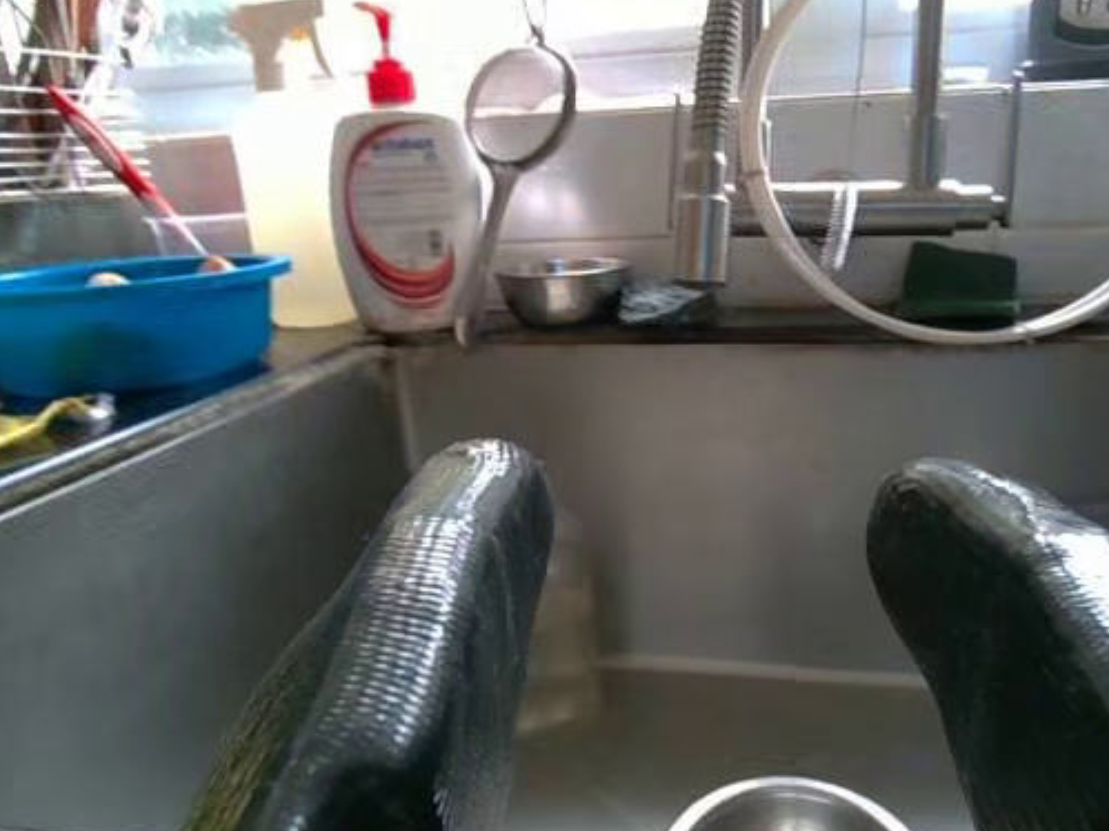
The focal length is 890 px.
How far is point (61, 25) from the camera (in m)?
0.55
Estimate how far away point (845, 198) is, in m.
0.47
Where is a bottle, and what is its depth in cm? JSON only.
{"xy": [410, 183], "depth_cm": 53.8}
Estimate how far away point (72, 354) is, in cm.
41.3
